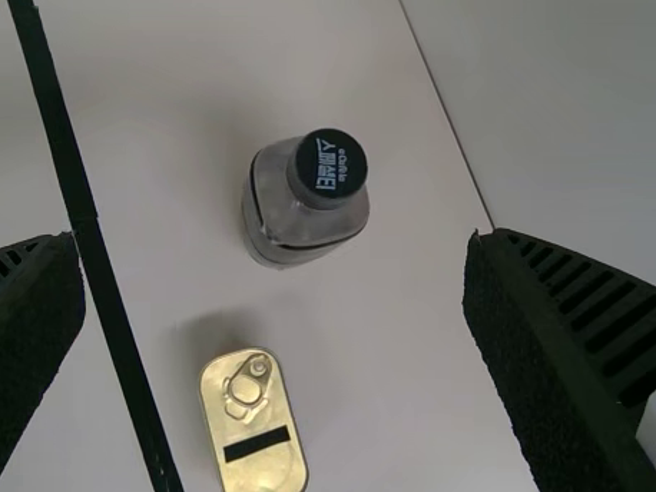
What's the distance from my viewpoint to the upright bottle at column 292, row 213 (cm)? 30.6 cm from the camera.
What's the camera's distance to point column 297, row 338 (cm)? It's 42.9 cm away.
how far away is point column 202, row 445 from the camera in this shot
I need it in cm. I'd say 40.1 cm.
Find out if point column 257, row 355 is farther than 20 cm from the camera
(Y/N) Y
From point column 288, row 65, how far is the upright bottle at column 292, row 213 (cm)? About 20.9 cm apart.
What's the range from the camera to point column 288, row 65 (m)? Roughly 0.466 m.
